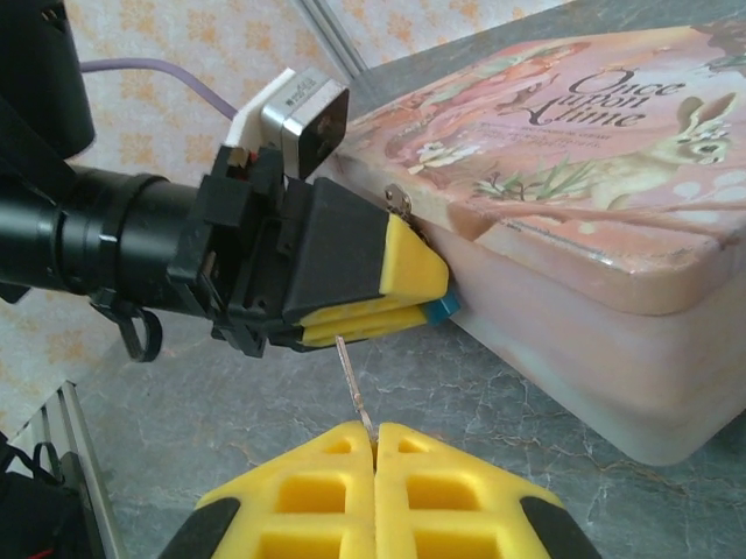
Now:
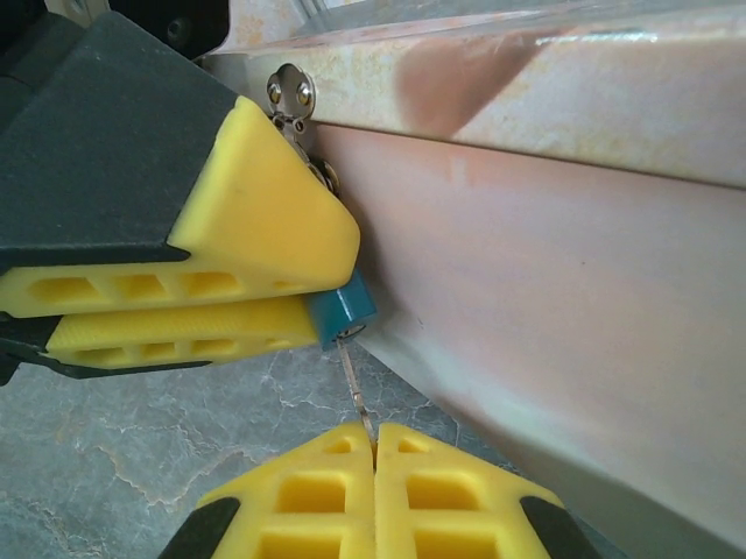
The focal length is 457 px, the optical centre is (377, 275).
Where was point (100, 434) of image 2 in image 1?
[230, 434]
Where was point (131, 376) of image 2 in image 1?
[247, 388]
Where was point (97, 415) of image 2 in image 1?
[224, 420]
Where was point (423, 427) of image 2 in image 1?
[496, 394]
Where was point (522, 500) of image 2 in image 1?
on the gripper
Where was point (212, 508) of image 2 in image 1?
on the gripper
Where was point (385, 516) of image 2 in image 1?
on the gripper
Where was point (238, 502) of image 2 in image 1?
on the gripper
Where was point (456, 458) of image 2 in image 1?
on the gripper
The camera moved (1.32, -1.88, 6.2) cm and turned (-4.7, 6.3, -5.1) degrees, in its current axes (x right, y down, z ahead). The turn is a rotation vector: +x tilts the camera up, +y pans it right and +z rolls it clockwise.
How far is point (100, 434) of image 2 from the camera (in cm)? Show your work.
Match in image 1: (230, 434)
Lens distortion: small
Corrected for the turn = (230, 434) rotated by (4.7, -6.3, 5.1) degrees = (164, 383)
Shift in x = 164 - 100 = 64 px
Pixels from centre = 164 - 377 = -213 px
Depth = (focal length · move right - pixels from centre · move ahead) / shift = (457 · 1.32 - (-213) · 6.2) / 64 = (603.24 - (-1320.6)) / 64 = 1923.84 / 64 = 30.1 cm
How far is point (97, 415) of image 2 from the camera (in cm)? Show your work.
Match in image 1: (224, 420)
Lens distortion: small
Corrected for the turn = (224, 420) rotated by (4.7, -6.3, 5.1) degrees = (159, 369)
Shift in x = 159 - 97 = 62 px
Pixels from centre = 159 - 377 = -218 px
Depth = (focal length · move right - pixels from centre · move ahead) / shift = (457 · 1.32 - (-218) · 6.2) / 62 = (603.24 - (-1351.6)) / 62 = 1954.84 / 62 = 31.5 cm
